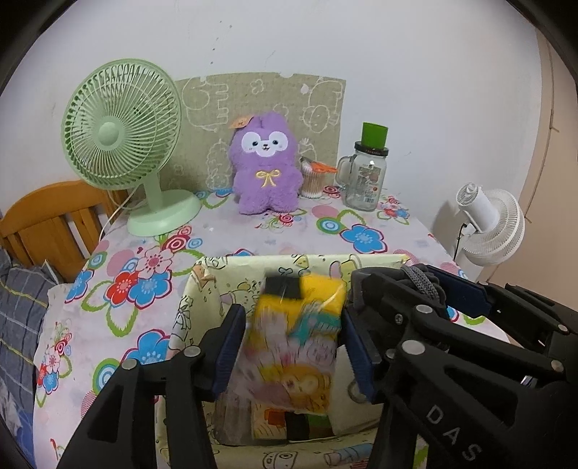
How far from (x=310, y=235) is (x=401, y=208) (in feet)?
0.878

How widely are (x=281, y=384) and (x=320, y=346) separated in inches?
1.08

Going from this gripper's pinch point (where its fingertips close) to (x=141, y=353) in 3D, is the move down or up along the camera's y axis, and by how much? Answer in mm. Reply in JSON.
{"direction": "down", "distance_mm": 80}

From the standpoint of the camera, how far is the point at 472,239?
0.548 metres

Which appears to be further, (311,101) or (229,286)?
(311,101)

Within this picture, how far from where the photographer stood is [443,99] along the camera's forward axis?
1.359 ft

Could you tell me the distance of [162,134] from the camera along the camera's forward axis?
0.246m

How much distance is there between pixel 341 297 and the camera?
110 millimetres

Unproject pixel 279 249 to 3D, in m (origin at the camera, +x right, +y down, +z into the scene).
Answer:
(-0.019, -0.005, 0.345)

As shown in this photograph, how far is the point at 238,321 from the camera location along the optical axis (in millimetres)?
101

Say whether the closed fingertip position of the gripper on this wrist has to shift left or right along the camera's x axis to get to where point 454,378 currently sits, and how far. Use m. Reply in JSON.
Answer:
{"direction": "right", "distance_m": 0.046}

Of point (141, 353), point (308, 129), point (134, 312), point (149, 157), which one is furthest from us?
point (308, 129)

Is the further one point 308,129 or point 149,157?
point 308,129

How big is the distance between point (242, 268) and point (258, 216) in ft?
0.833

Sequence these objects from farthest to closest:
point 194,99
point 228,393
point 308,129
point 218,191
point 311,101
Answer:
point 218,191
point 308,129
point 311,101
point 194,99
point 228,393

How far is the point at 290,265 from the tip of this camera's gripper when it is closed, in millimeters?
56

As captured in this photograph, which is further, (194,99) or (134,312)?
(194,99)

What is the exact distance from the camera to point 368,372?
67 millimetres

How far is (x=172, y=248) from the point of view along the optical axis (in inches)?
13.10

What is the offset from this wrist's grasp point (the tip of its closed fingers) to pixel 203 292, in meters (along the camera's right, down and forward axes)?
(-0.070, -0.003, 0.038)

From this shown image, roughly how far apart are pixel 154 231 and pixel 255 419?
1.173ft

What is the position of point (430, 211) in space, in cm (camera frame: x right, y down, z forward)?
(49.4, -14.5, 66.7)

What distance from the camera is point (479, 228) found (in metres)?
0.518

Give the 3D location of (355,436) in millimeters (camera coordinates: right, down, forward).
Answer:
(43, 123, 106)

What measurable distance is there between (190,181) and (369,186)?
0.413 metres

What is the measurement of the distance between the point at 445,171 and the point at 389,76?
1.217ft

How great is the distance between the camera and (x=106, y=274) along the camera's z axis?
0.896ft
